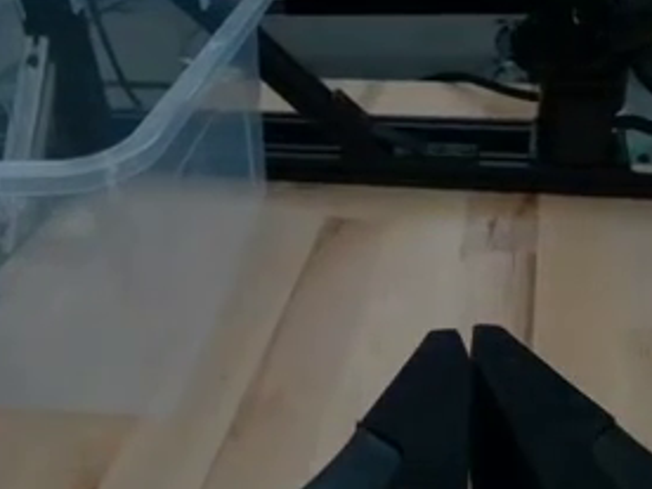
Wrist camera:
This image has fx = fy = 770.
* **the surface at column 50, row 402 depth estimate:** 0.386 metres
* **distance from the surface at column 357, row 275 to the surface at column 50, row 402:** 0.181 metres
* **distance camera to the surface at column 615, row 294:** 0.423 metres
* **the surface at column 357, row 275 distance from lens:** 0.461 metres
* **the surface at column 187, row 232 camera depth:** 0.376 metres
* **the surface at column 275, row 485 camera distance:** 0.339 metres
